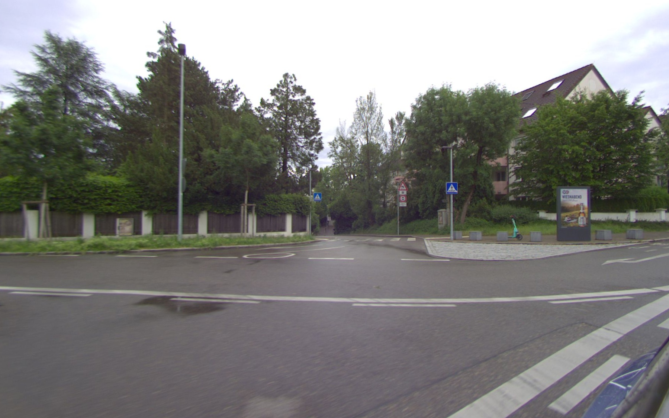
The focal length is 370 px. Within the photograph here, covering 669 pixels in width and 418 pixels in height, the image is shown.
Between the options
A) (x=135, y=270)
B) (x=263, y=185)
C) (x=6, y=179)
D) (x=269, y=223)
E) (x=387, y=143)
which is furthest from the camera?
(x=387, y=143)

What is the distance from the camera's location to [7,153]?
13565 millimetres

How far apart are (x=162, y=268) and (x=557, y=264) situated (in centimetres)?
1032

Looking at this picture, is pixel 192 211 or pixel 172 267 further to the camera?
pixel 192 211

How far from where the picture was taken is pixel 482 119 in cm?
2378

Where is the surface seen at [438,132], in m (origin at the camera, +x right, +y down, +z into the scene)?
(7.35, -5.19, 26.21)

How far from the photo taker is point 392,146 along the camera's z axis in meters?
46.7

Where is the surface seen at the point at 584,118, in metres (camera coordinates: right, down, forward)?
(17.12, -6.01, 25.68)

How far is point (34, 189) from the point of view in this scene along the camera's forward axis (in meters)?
18.0

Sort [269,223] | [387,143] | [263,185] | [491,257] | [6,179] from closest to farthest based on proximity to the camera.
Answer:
[491,257], [6,179], [269,223], [263,185], [387,143]

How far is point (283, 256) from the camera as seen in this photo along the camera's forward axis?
12379 mm

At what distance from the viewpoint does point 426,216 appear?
109 ft

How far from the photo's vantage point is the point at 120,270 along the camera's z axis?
900 cm

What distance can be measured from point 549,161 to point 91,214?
30.9 m

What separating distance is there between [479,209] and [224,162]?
768 inches

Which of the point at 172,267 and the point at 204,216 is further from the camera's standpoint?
the point at 204,216

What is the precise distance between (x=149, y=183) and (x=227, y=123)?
6.00 metres

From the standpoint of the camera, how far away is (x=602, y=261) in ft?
34.0

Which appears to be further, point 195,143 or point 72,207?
point 195,143

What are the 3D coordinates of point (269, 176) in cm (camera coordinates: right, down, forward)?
(-405, -192, 2264)

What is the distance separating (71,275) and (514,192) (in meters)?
28.8

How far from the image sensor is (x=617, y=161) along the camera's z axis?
86.4 feet

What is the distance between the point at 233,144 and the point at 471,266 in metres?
13.2
